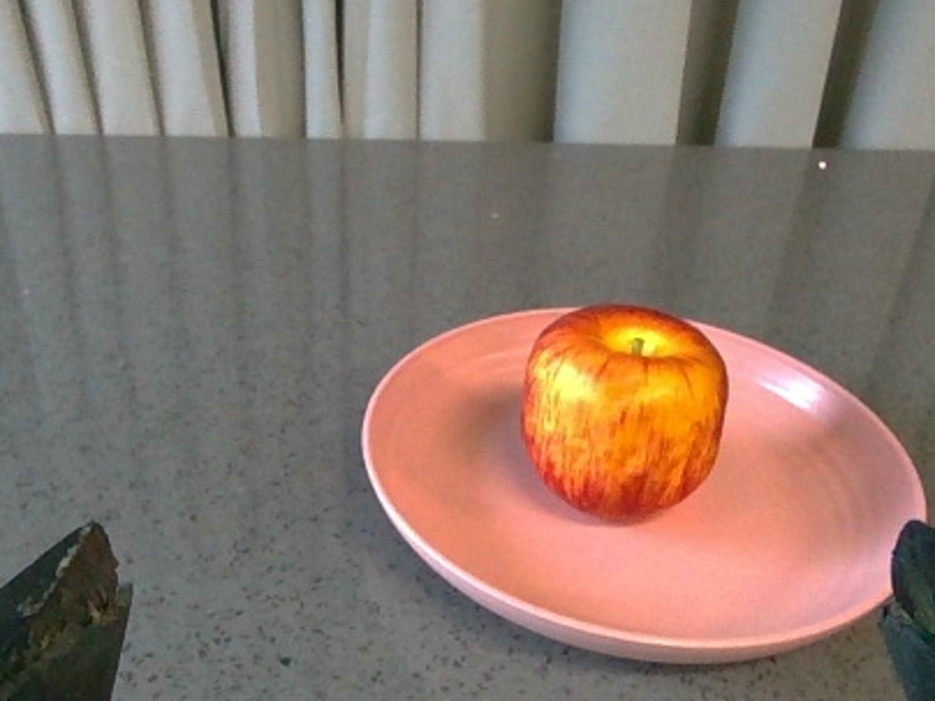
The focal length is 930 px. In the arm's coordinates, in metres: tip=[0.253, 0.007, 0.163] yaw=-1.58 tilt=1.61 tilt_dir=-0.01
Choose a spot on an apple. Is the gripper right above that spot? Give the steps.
Apple: at (623, 380)
Going straight down, the gripper lands: below the image
Gap right in the image ≈ 0.064 m
Gap up in the image ≈ 0.176 m
Image right, in the arm's axes = (cos(yaw), sin(yaw)) = (cos(-1.58), sin(-1.58)) = (-0.009, -1.000)
Image up, in the arm's axes = (-sin(yaw), cos(yaw)) = (1.000, -0.009)
Move = gap right × image right + gap up × image up = 0.064 × (-0.009, -1.000) + 0.176 × (1.000, -0.009) = (0.175, -0.066) m
Target = tip + move = (0.253, 0.007) + (0.175, -0.066) = (0.428, -0.059) m
Length of the move = √(0.175² + (-0.066)²) = 0.187 m
Lined up (within 0.02 m)? 0.187 ≥ 0.02, so no
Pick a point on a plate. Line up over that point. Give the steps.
Plate: at (767, 561)
Going straight down, the gripper lands: below the image
Gap right in the image ≈ 0.120 m
Gap up in the image ≈ 0.163 m
Image right, in the arm's axes = (cos(yaw), sin(yaw)) = (cos(-1.58), sin(-1.58)) = (-0.009, -1.000)
Image up, in the arm's axes = (-sin(yaw), cos(yaw)) = (1.000, -0.009)
Move = gap right × image right + gap up × image up = 0.120 × (-0.009, -1.000) + 0.163 × (1.000, -0.009) = (0.162, -0.121) m
Target = tip + move = (0.253, 0.007) + (0.162, -0.121) = (0.415, -0.114) m
Length of the move = √(0.162² + (-0.121)²) = 0.202 m
Lined up to begin with (within 0.02 m)? 0.202 ≥ 0.02, so no
